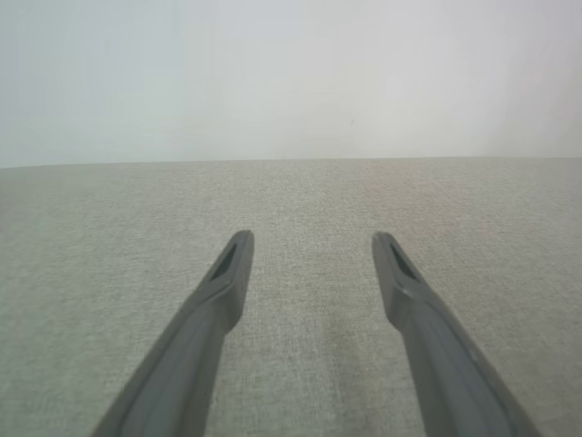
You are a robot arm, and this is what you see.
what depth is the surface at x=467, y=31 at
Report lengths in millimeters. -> 444 mm
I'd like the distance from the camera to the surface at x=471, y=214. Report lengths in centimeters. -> 23.1 cm
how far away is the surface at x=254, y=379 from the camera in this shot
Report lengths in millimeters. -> 123 mm
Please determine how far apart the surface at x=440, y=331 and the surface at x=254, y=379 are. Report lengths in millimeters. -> 84 mm
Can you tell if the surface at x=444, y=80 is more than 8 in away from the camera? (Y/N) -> Y
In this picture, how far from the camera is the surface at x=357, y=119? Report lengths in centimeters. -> 50.1 cm
